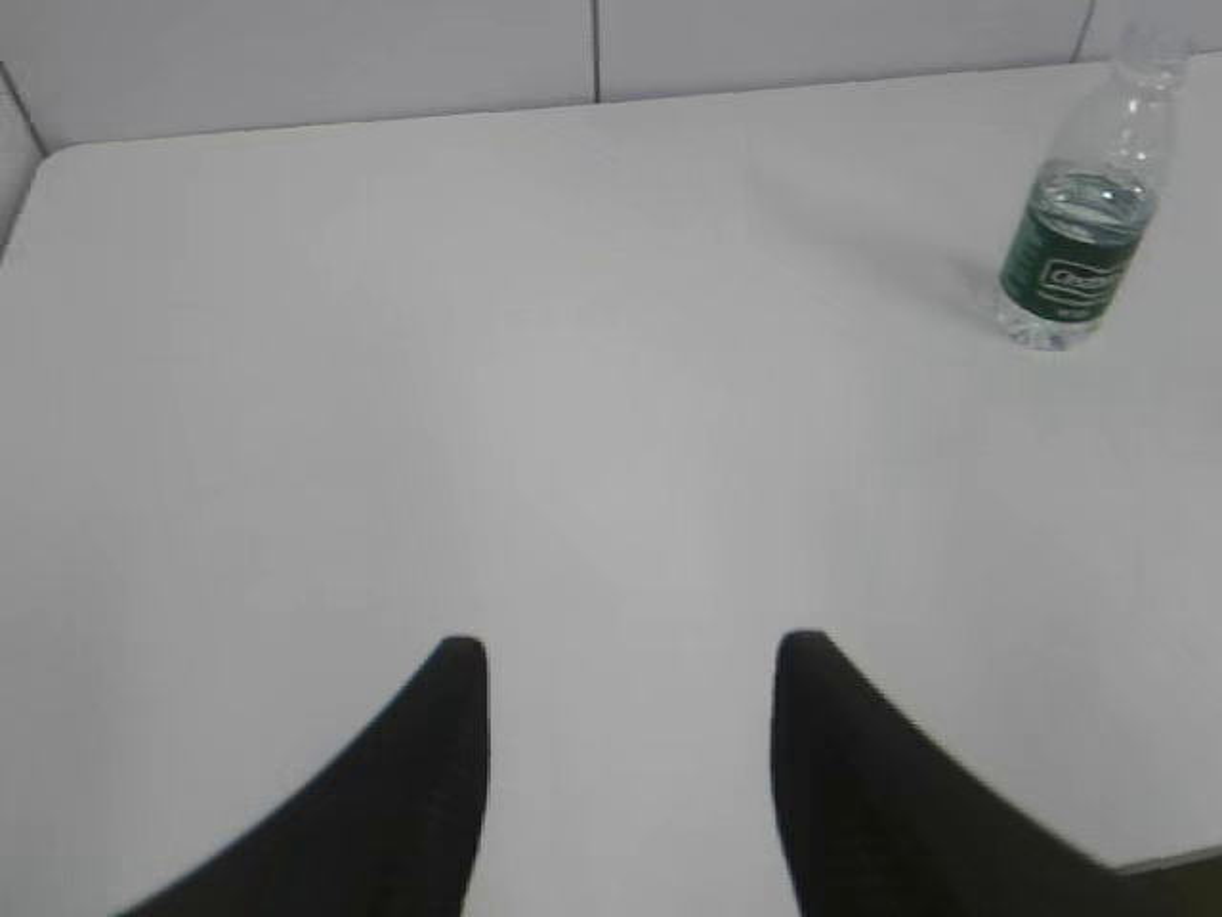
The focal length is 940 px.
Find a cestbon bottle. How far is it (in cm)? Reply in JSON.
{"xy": [1083, 230], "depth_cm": 48.4}
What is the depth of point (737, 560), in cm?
43.6
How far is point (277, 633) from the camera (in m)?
0.41
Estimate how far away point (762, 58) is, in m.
0.73
